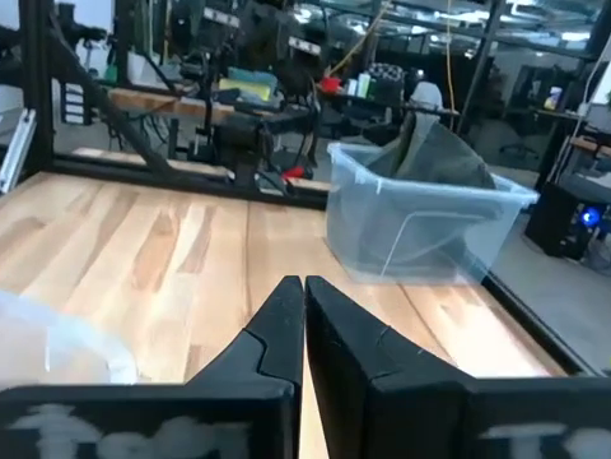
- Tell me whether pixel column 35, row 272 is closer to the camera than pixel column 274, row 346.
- No.
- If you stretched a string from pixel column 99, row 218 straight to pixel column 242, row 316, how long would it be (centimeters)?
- 29.1 centimetres.
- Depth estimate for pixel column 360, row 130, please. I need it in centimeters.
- 494.7 centimetres.
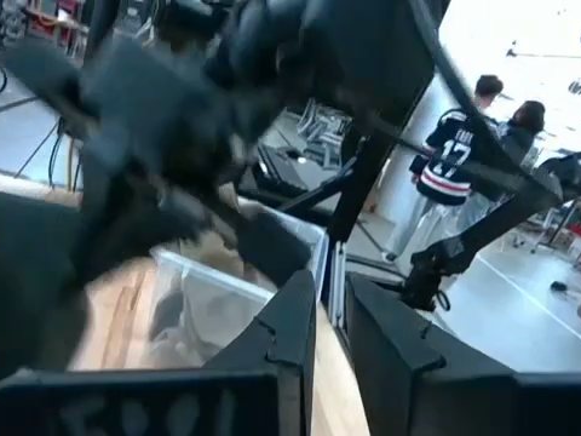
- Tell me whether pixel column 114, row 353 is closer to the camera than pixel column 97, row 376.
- No.
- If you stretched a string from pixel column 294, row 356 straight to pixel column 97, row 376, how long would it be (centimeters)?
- 3.3 centimetres.
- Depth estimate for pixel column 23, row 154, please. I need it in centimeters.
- 273.3 centimetres.
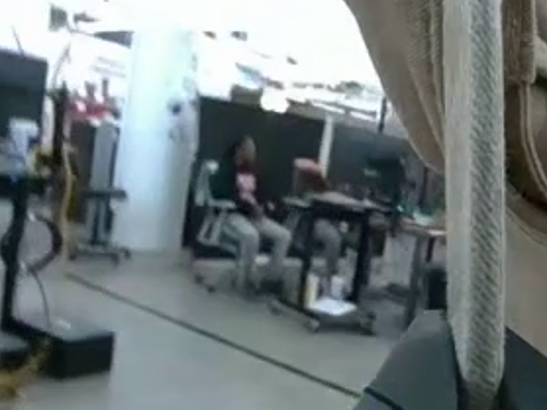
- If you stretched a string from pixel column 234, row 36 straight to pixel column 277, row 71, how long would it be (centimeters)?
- 43.2 centimetres.
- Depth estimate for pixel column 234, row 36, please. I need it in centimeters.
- 535.8 centimetres.
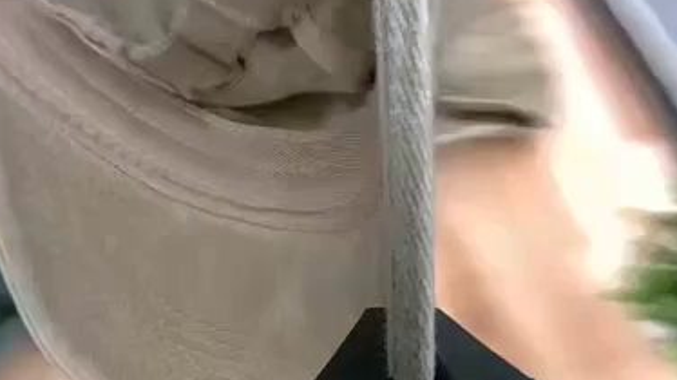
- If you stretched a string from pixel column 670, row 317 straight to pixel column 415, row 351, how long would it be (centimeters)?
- 37.4 centimetres.
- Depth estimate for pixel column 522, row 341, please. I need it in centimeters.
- 47.6 centimetres.
